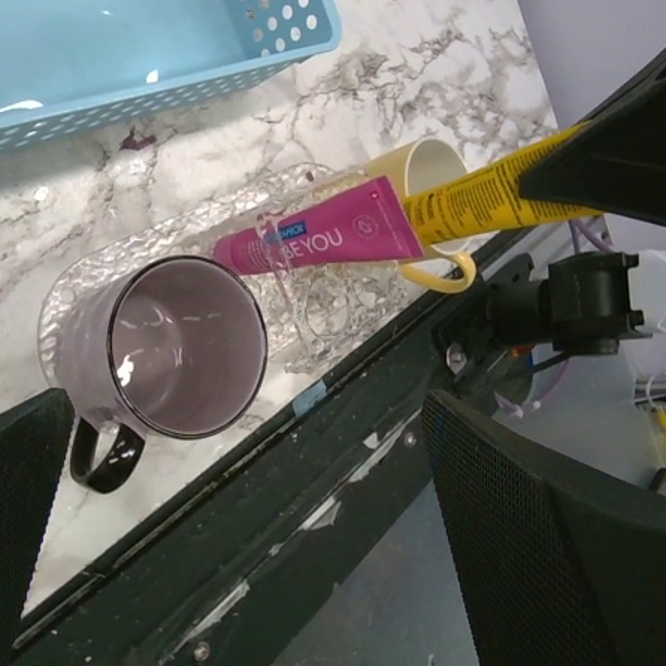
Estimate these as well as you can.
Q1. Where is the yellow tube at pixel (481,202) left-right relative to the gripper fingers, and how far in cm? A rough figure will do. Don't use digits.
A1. right by eleven centimetres

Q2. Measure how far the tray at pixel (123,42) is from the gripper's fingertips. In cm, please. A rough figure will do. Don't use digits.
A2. thirty-one centimetres

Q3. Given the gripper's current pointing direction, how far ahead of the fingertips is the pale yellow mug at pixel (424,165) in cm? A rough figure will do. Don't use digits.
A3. twenty-eight centimetres

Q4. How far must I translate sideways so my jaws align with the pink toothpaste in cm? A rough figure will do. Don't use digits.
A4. right by five centimetres

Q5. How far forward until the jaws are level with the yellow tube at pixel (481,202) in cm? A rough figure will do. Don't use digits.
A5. fifteen centimetres

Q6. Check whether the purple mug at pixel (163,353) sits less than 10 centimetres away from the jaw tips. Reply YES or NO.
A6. NO

